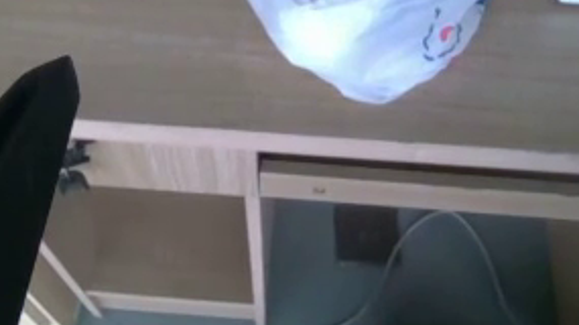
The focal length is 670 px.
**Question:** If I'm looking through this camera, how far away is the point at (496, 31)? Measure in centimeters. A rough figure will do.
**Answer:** 55 cm

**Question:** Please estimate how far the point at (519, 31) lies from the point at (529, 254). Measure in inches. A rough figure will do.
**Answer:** 28 in

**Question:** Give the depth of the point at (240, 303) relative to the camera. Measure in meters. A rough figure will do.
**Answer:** 1.03 m

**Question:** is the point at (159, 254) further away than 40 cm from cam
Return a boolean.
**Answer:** true

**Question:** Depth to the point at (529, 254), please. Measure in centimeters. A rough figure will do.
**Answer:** 117 cm

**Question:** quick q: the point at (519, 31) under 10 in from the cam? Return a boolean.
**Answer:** false

